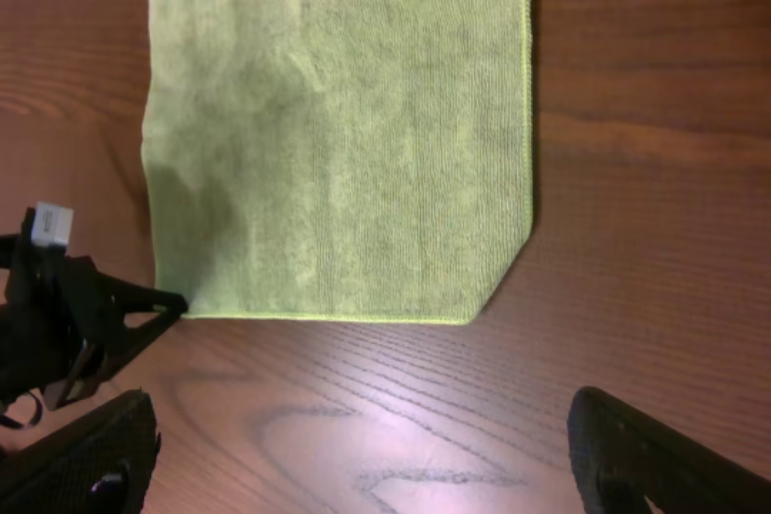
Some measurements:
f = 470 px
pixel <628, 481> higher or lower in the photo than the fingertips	lower
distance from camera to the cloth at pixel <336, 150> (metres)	0.312
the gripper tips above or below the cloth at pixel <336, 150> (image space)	below
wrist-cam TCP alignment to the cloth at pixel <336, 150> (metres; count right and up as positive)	-0.015, 0.005
